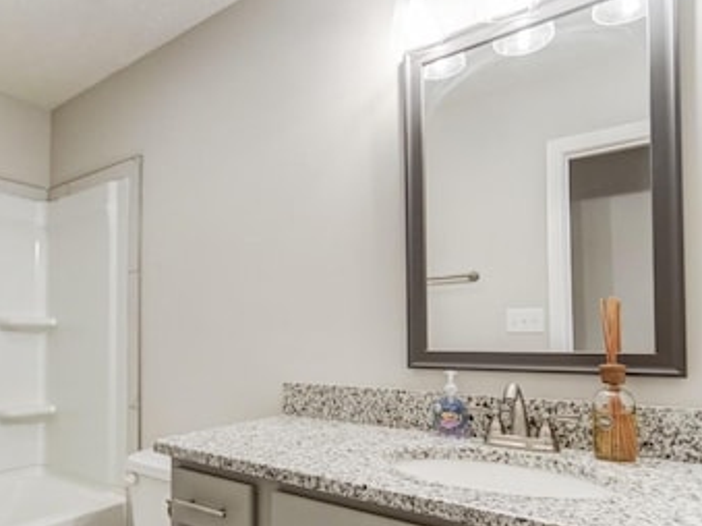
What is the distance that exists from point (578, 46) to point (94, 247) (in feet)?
6.46

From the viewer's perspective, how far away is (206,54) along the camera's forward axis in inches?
82.0

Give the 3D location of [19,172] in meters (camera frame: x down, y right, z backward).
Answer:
(-0.46, -1.68, -2.55)

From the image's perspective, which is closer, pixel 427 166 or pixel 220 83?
pixel 427 166

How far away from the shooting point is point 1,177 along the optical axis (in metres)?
2.47

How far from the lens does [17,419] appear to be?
2309 millimetres

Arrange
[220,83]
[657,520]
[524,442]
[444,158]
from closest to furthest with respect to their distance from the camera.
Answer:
[657,520] < [524,442] < [444,158] < [220,83]

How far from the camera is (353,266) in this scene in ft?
5.42

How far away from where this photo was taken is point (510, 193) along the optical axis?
1.46 meters

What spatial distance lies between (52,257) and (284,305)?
1.52 m

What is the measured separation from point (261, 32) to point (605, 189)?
122 centimetres

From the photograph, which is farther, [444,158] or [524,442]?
[444,158]

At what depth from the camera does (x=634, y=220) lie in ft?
4.27

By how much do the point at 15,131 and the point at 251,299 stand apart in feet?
5.62

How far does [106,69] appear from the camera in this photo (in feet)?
7.77

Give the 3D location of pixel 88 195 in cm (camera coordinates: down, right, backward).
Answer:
(-32, -124, -241)

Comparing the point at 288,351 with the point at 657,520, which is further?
the point at 288,351

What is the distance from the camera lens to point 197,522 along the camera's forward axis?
1154mm

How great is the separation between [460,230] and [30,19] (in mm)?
1766

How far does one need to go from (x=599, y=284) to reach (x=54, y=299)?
7.66 ft

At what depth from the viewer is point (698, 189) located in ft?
4.11

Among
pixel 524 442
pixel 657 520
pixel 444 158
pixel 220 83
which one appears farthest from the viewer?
pixel 220 83

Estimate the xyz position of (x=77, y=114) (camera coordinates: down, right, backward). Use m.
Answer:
(-0.74, -1.36, -2.57)
